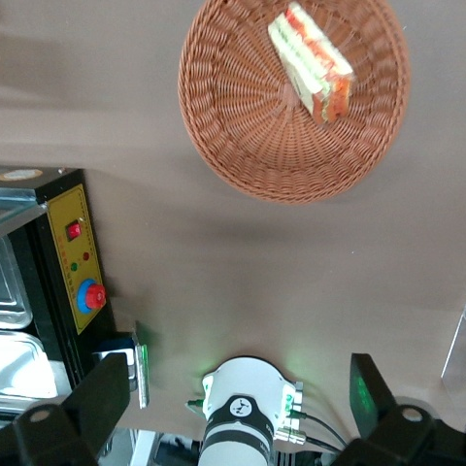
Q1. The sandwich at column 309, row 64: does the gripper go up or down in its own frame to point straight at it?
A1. up

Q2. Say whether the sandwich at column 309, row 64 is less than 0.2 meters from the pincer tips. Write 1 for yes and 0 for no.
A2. 0

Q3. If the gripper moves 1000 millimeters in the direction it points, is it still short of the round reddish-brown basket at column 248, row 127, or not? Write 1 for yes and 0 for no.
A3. 0

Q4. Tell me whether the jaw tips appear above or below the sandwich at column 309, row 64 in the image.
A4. below

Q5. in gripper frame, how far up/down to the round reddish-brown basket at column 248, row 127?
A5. up 0.146 meters

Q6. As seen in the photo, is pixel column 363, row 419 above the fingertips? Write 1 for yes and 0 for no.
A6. 0

